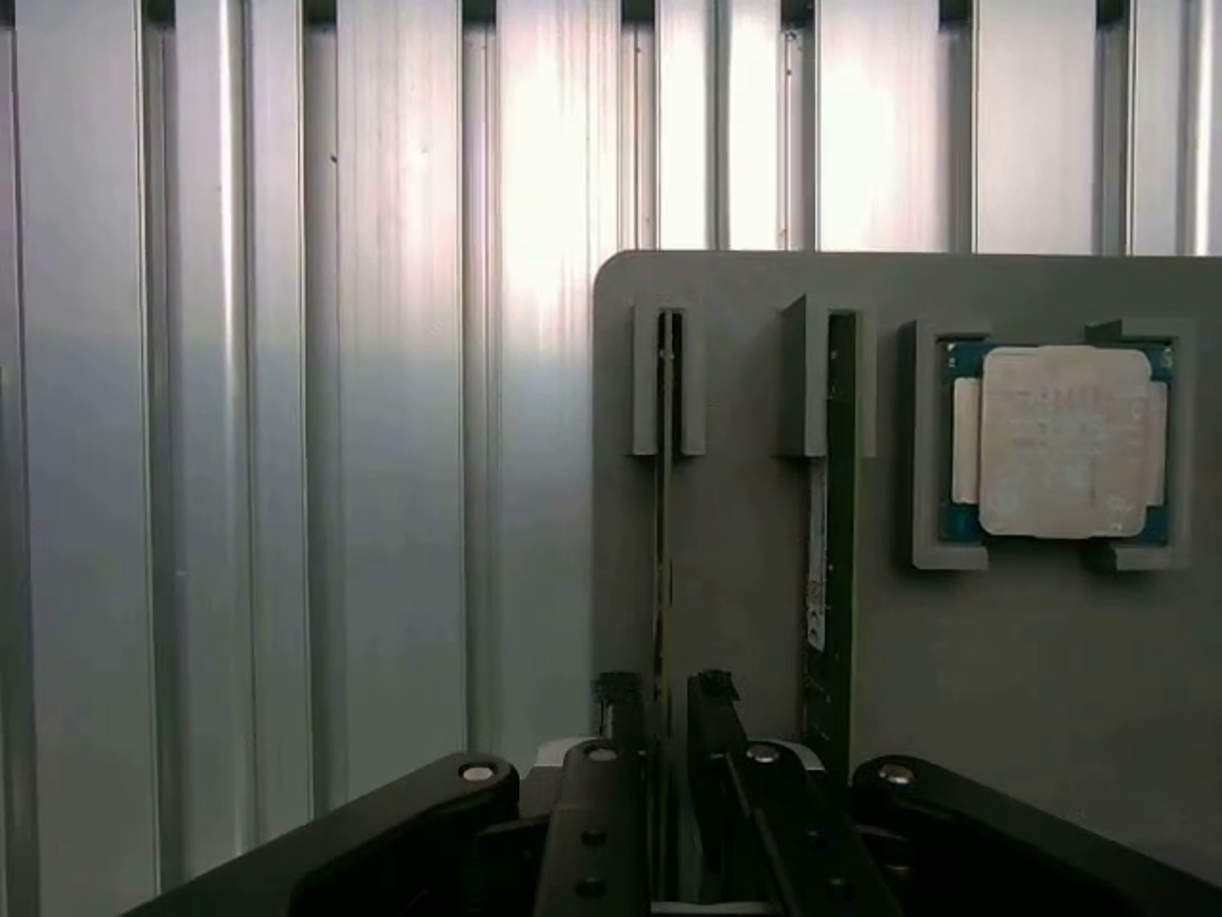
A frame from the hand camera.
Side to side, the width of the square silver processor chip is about 42 millimeters.
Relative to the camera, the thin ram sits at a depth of 155 millimeters.
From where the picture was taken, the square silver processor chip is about 167 millimeters away.
